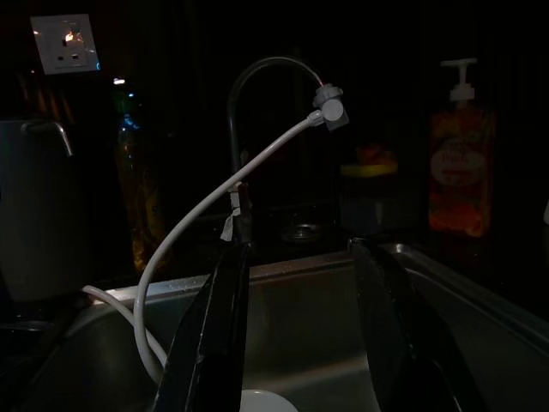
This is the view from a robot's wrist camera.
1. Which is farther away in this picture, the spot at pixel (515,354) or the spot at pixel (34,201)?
the spot at pixel (34,201)
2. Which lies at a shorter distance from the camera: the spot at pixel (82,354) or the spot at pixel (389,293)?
the spot at pixel (389,293)
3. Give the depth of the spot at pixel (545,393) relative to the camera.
321 millimeters
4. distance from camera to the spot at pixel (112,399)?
452 millimeters
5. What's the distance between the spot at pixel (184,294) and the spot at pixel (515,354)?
406 millimeters
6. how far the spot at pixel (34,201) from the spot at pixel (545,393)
589 millimeters
